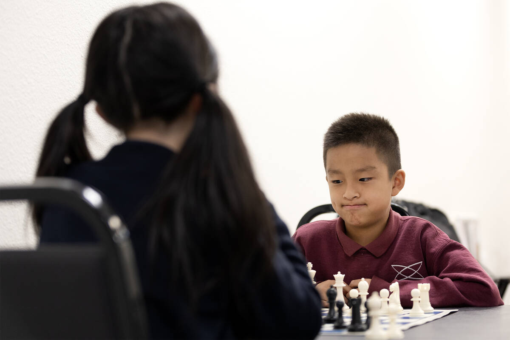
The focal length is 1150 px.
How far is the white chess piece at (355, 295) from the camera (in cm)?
181.1
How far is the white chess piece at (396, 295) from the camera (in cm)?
189.4
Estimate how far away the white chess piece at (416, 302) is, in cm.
185.3
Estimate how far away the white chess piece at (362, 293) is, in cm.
189.4
